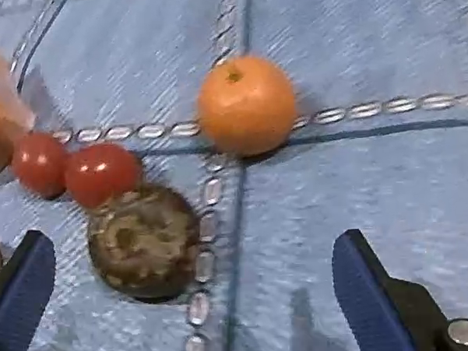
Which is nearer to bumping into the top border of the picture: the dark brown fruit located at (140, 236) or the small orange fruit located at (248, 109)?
the small orange fruit
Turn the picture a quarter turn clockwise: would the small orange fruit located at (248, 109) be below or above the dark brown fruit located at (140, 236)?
below
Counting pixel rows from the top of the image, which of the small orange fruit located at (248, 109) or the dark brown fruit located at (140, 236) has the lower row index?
the small orange fruit
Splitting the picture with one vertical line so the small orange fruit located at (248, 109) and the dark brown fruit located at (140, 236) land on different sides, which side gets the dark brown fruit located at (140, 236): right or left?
left
